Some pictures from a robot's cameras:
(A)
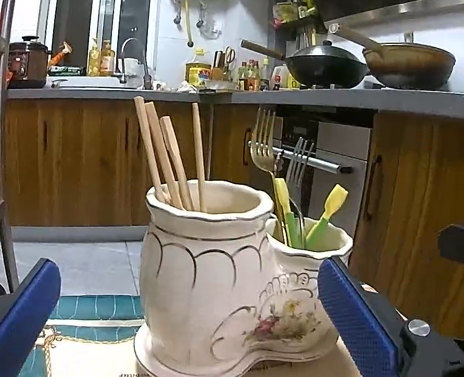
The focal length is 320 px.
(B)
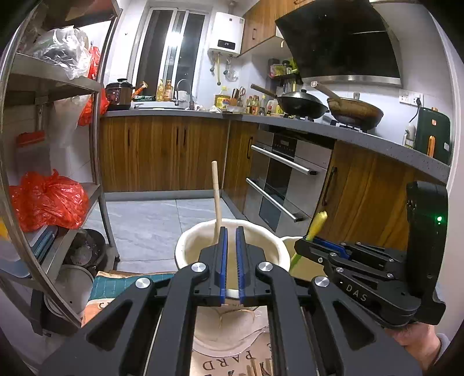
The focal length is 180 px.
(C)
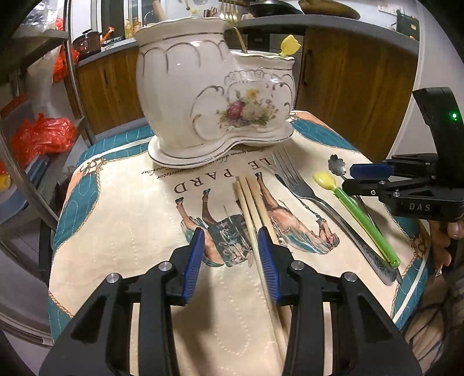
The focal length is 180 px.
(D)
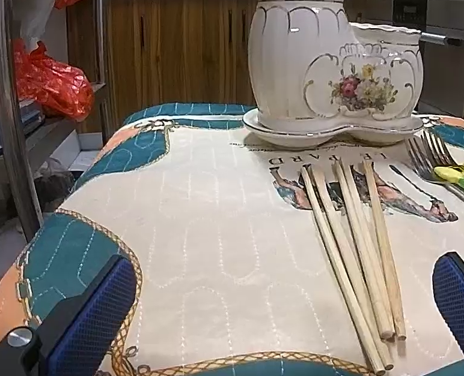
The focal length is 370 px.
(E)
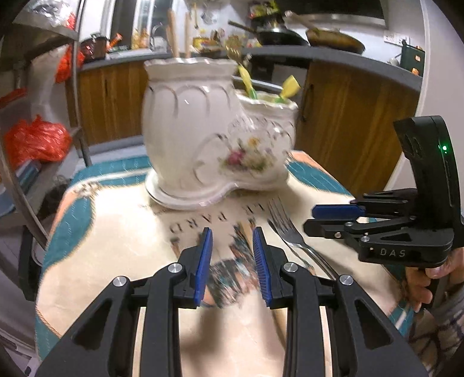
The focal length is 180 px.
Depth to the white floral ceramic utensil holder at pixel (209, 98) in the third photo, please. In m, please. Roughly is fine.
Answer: 0.13
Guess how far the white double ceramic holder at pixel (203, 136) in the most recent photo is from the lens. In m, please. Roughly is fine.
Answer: 0.14
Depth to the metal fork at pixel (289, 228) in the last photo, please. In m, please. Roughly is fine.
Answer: 0.19
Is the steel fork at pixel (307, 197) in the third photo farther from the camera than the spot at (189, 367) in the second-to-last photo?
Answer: yes
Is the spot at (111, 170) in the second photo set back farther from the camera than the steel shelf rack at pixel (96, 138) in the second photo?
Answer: yes
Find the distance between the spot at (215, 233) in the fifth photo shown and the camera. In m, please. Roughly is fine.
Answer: 0.18
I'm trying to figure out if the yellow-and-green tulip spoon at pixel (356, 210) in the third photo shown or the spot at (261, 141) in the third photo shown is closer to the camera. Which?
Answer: yellow-and-green tulip spoon at pixel (356, 210) in the third photo shown
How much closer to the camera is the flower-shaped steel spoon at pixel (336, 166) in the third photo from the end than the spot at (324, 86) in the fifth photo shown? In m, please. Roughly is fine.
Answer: 0.30
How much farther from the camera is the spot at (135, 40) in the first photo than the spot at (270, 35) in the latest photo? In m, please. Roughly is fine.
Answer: 1.10
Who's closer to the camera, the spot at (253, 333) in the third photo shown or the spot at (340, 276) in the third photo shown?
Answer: spot at (253, 333) in the third photo shown
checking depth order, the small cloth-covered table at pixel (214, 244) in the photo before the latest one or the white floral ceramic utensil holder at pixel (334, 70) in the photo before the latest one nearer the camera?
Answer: small cloth-covered table
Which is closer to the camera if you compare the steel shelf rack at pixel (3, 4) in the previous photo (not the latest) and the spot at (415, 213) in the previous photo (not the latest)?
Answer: spot at (415, 213) in the previous photo (not the latest)
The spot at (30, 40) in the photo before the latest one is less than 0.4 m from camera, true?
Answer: no
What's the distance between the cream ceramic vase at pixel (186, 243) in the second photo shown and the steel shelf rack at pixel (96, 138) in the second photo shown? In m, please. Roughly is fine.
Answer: 0.72
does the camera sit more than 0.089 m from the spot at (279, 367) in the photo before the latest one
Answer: yes
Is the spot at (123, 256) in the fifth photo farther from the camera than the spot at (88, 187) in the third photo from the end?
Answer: no
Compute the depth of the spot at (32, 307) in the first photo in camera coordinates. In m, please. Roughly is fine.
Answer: 0.08
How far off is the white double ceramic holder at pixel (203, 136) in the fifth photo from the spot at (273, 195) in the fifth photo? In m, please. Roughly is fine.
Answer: 0.14
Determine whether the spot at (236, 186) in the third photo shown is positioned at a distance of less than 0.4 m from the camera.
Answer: yes
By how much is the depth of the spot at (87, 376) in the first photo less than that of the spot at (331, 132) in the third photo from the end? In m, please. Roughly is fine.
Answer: 0.06
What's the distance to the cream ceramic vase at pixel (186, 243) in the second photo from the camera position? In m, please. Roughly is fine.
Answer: 0.13
